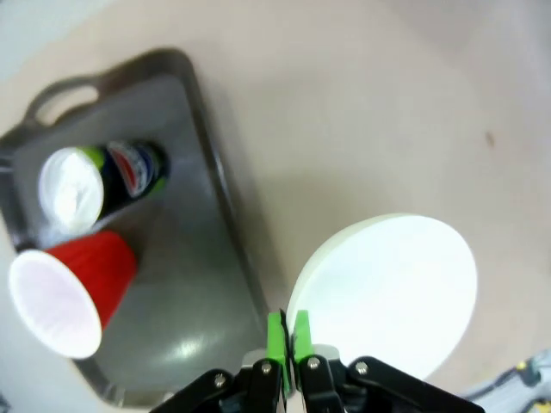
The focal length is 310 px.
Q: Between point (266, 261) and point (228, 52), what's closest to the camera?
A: point (228, 52)
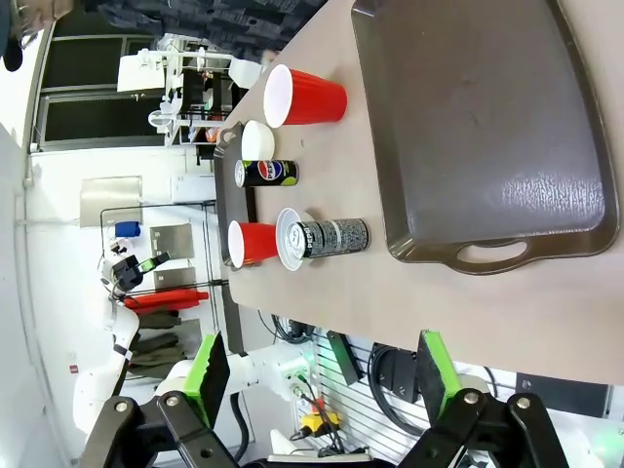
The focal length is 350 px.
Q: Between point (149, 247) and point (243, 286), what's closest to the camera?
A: point (243, 286)
